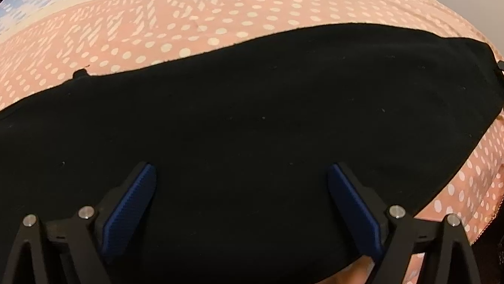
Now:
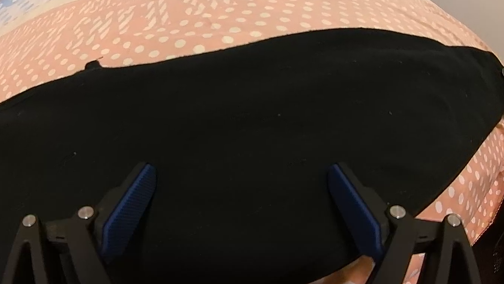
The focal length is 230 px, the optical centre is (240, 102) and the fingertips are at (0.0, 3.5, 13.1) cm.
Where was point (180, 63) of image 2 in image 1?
[167, 67]
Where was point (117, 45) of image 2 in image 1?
[105, 52]
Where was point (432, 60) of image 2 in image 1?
[427, 54]
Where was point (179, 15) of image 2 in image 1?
[167, 18]
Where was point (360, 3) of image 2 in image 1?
out of view
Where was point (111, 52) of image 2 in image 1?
[100, 59]
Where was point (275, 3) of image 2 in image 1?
[263, 2]
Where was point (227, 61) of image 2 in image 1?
[217, 62]
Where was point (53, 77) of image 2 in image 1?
[44, 87]
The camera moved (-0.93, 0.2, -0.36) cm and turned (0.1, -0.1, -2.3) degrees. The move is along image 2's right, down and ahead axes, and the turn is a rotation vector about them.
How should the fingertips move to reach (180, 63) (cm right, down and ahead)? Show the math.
Match in image 1: (167, 67)
Lens distortion: too large to triangulate
Depth by eye ≈ 15.3 cm
Right of the camera ≈ -4.1 cm
Down from the camera ≈ -2.7 cm
From the fingertips = (right, down, depth) - fingertips = (-4.1, -2.7, 15.3) - (0.0, 3.5, 13.1) = (-4.1, -6.2, 2.2) cm
Would the fingertips close on that exact spot? no
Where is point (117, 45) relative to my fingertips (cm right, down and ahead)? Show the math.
Match in image 1: (105, 52)
Lens distortion: too large to triangulate
Depth by eye ≈ 20.4 cm
Right of the camera ≈ -12.5 cm
Down from the camera ≈ -5.7 cm
From the fingertips = (right, down, depth) - fingertips = (-12.5, -5.7, 20.4) - (0.0, 3.5, 13.1) = (-12.5, -9.2, 7.3) cm
Would the fingertips close on that exact spot? no
